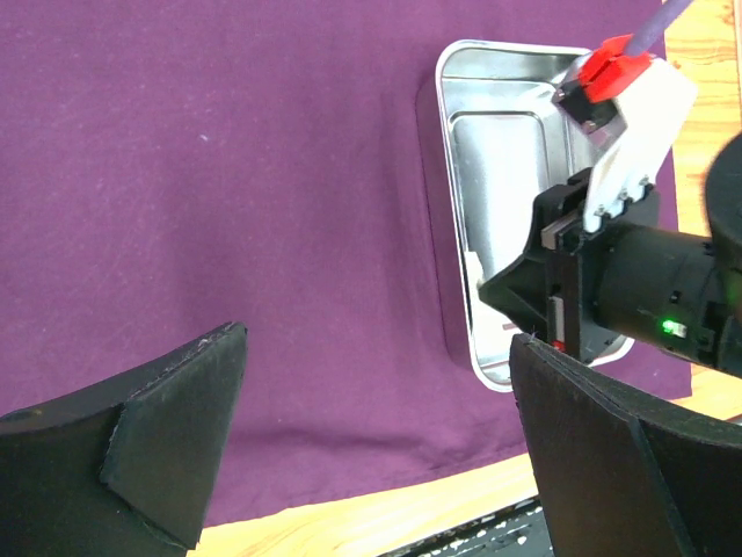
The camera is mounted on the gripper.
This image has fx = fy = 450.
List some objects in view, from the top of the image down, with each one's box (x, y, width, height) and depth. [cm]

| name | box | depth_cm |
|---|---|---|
| purple cloth | [0, 0, 656, 525] | 27.2 |
| silver metal tray | [417, 41, 181, 351] | 36.0 |

